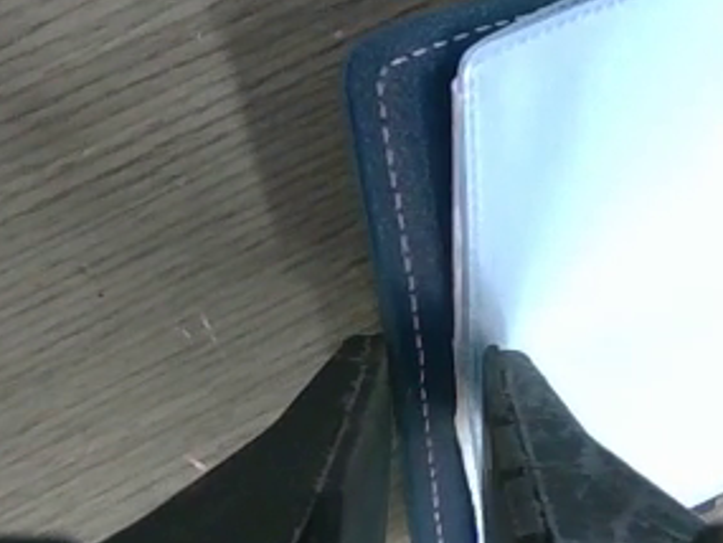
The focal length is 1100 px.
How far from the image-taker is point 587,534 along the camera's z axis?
0.081 meters

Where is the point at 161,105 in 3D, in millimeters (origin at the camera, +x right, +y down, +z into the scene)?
(-25, -21, 141)

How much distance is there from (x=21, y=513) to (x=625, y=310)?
94mm

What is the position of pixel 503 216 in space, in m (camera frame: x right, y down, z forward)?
(0.020, -0.008, 0.152)

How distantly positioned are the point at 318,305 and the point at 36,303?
38 millimetres

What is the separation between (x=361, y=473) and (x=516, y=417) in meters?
0.017

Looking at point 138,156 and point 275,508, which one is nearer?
point 275,508

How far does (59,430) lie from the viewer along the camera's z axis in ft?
0.520

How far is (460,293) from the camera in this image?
0.156 metres

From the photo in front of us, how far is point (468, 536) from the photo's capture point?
0.580ft

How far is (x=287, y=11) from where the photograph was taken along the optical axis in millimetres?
140

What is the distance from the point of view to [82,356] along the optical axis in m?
0.154

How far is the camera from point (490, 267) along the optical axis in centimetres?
15.5

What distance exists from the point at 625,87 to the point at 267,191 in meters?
0.052

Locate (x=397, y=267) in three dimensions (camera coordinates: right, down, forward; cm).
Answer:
(0.5, -0.1, 15.4)

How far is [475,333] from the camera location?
0.520ft

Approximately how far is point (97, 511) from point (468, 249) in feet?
0.221

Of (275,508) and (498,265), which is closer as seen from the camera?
(275,508)

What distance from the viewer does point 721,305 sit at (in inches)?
6.77

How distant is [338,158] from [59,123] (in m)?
0.036
